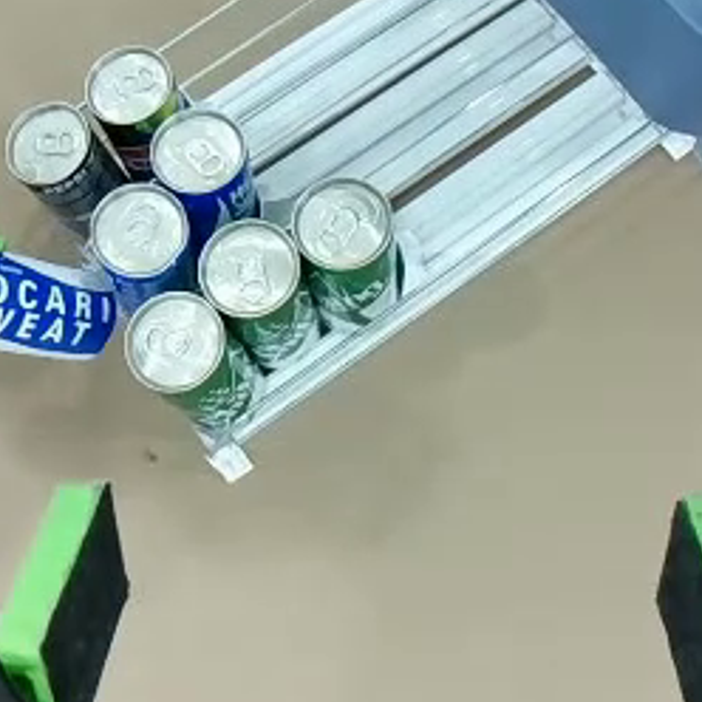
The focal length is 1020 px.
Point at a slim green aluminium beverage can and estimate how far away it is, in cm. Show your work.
Location: (341, 213)
Opposite edges: (310, 264), (396, 235)
Apparent span = sqrt((396 - 310)^2 + (264 - 235)^2) = 91 px
Physical span ≈ 4.6 cm
Distance = focal length * physical span / apparent span = 1020 * 4.6 / 91 = 51.6 cm
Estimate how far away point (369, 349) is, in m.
0.636
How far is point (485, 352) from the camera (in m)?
0.633
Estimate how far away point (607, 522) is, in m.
0.593
